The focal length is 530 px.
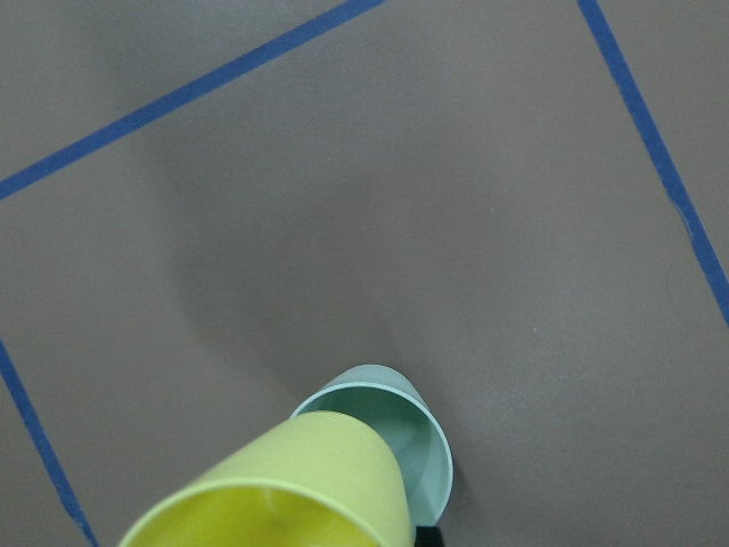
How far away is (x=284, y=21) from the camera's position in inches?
11.98

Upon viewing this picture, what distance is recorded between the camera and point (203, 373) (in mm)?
316

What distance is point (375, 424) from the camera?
30.6 centimetres

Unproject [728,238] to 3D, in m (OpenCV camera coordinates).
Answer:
(0.206, -0.019, 0.296)

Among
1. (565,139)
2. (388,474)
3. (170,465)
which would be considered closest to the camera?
(388,474)

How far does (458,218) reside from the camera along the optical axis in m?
0.30

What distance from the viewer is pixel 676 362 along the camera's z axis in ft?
0.98

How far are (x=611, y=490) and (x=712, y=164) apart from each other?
0.641ft

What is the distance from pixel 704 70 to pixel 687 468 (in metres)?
0.23

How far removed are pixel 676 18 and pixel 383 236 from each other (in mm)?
204

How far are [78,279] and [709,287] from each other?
0.37 meters

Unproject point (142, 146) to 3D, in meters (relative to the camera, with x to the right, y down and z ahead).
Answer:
(-0.132, -0.074, 0.312)

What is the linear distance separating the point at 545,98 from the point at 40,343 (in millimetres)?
333

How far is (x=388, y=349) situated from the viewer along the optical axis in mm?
309

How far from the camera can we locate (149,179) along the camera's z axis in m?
0.31

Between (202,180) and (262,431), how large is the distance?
0.504 feet

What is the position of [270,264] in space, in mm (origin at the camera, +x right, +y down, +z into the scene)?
(-56, -4, 311)

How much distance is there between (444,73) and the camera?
11.83 inches

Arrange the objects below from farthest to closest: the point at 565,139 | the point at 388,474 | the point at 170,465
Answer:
the point at 170,465, the point at 565,139, the point at 388,474

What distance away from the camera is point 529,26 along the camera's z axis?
0.30 m

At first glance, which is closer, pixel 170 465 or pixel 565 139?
pixel 565 139

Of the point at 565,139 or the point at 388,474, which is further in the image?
the point at 565,139
